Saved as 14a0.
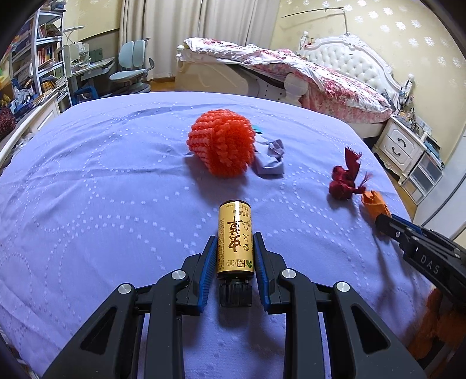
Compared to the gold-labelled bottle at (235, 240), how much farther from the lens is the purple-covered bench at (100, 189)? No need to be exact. approximately 0.04 m
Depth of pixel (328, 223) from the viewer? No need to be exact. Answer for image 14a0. approximately 0.15 m
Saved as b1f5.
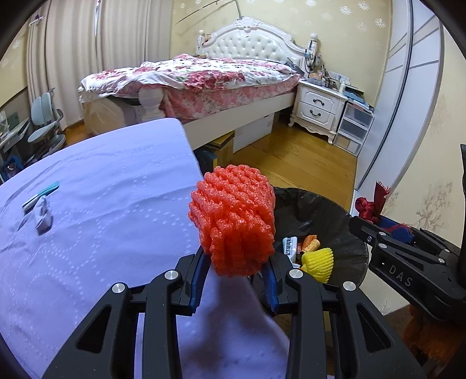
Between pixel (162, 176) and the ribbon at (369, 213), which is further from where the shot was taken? pixel (162, 176)
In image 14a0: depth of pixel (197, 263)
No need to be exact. approximately 0.09 m
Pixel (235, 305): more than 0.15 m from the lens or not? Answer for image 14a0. no
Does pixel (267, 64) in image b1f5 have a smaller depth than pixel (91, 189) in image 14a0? no
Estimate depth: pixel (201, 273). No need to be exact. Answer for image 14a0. approximately 0.08 m
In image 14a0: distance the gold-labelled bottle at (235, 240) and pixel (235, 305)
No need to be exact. approximately 0.04 m
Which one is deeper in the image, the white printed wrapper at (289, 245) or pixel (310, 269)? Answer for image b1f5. the white printed wrapper at (289, 245)
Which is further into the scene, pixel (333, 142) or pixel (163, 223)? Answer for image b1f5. pixel (333, 142)
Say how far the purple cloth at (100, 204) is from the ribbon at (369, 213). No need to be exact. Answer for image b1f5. approximately 0.30 m
